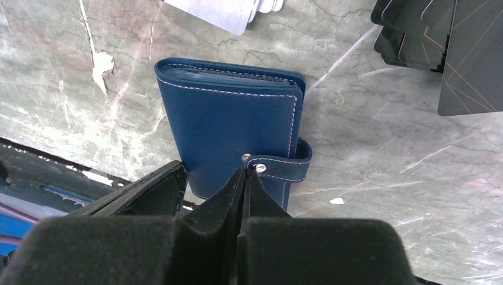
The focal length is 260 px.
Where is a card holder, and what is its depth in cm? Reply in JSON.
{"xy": [233, 103], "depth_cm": 12.3}
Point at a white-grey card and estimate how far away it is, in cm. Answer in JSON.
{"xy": [226, 13], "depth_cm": 10.3}
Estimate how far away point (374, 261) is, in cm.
2.9
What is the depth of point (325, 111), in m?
0.135
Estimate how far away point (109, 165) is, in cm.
22.8
